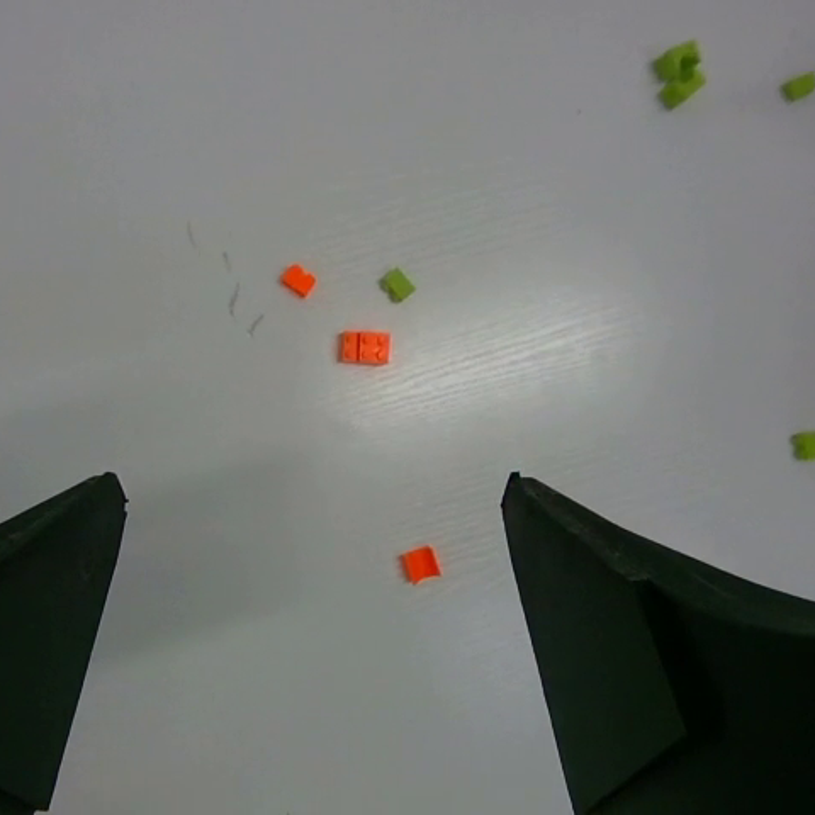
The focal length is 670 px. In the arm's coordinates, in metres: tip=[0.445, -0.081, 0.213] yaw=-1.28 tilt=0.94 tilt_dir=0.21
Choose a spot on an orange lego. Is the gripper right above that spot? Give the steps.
Orange lego: at (297, 279)
Where the gripper would land: (288, 467)
Gap right in the image: about 0.005 m
Gap up in the image: about 0.098 m
Image right, in the arm's axes = (cos(yaw), sin(yaw)) = (cos(-1.28), sin(-1.28)) = (0.287, -0.958)
Image up, in the arm's axes = (-sin(yaw), cos(yaw)) = (0.958, 0.287)
Move = gap right * image right + gap up * image up = 0.005 * (0.287, -0.958) + 0.098 * (0.958, 0.287) = (0.095, 0.023) m
Goal = tip + move = (0.445, -0.081) + (0.095, 0.023) = (0.540, -0.058) m
Length of the move = sqrt(0.095^2 + 0.023^2) = 0.098 m
Lined up (within 0.02 m)? 0.098 >= 0.02, so no
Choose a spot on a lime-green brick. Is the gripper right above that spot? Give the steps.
Lime-green brick: at (680, 60)
Where the gripper would land: (288, 467)
Gap right in the image: about 0.220 m
Gap up in the image: about 0.224 m
Image right, in the arm's axes = (cos(yaw), sin(yaw)) = (cos(-1.28), sin(-1.28)) = (0.287, -0.958)
Image up, in the arm's axes = (-sin(yaw), cos(yaw)) = (0.958, 0.287)
Move = gap right * image right + gap up * image up = 0.220 * (0.287, -0.958) + 0.224 * (0.958, 0.287) = (0.278, -0.146) m
Goal = tip + move = (0.445, -0.081) + (0.278, -0.146) = (0.723, -0.227) m
Length of the move = sqrt(0.278^2 + (-0.146)^2) = 0.314 m
Lined up (within 0.02 m)? 0.314 >= 0.02, so no
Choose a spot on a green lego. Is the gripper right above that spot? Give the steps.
Green lego: at (396, 284)
Where the gripper would land: (288, 467)
Gap right in the image: about 0.057 m
Gap up in the image: about 0.096 m
Image right, in the arm's axes = (cos(yaw), sin(yaw)) = (cos(-1.28), sin(-1.28)) = (0.287, -0.958)
Image up, in the arm's axes = (-sin(yaw), cos(yaw)) = (0.958, 0.287)
Move = gap right * image right + gap up * image up = 0.057 * (0.287, -0.958) + 0.096 * (0.958, 0.287) = (0.108, -0.027) m
Goal = tip + move = (0.445, -0.081) + (0.108, -0.027) = (0.553, -0.108) m
Length of the move = sqrt(0.108^2 + (-0.027)^2) = 0.111 m
Lined up (within 0.02 m)? 0.111 >= 0.02, so no
